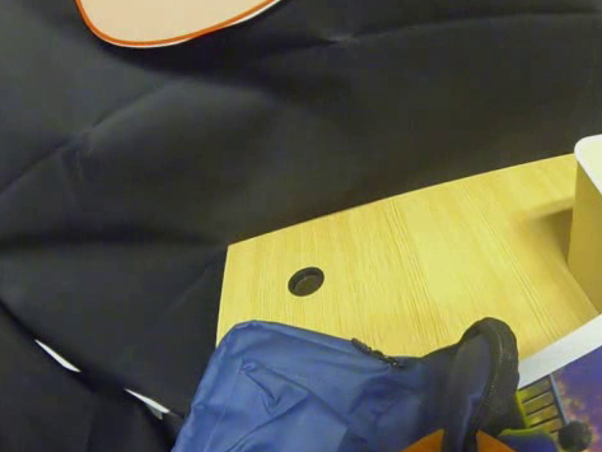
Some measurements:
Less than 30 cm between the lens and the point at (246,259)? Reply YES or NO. NO
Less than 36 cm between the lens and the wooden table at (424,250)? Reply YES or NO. NO
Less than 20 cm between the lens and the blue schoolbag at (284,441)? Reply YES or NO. NO
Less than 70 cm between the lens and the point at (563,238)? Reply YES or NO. YES
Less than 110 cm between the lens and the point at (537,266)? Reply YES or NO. YES
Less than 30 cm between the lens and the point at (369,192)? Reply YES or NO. NO
